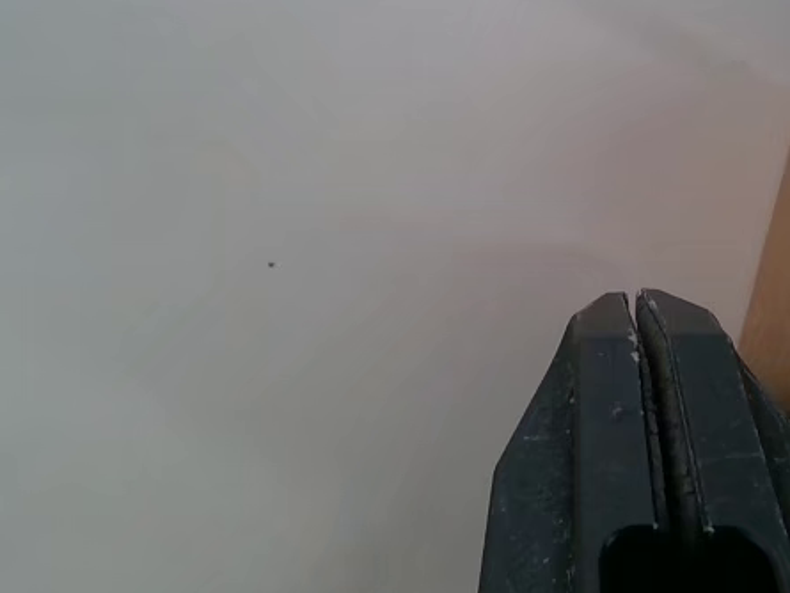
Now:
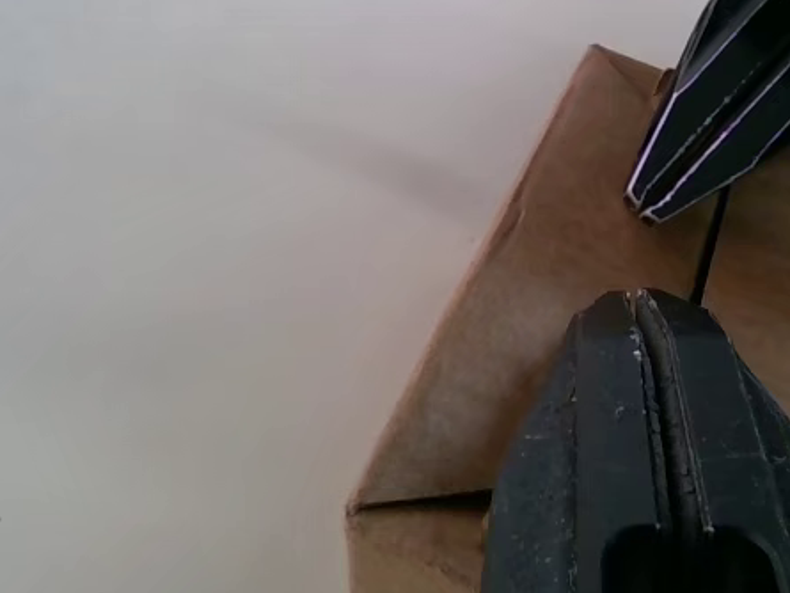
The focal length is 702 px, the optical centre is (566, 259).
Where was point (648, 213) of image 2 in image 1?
moved
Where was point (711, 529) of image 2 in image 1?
on the gripper
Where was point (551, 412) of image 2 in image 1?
on the gripper
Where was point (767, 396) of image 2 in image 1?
on the gripper
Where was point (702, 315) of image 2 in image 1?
on the gripper
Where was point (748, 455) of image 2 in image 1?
on the gripper
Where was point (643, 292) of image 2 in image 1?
on the gripper
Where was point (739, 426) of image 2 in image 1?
on the gripper
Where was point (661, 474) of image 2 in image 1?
on the gripper
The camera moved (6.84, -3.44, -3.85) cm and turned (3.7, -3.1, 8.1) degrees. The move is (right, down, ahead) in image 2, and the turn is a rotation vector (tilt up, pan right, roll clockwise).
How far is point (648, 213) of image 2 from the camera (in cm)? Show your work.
Match in image 1: it moved, so can't triangulate
Estimated depth ≈ 11.7 cm
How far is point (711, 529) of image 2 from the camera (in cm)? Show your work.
Match in image 1: it moves with the camera, so can't triangulate
Estimated depth ≈ 5.5 cm
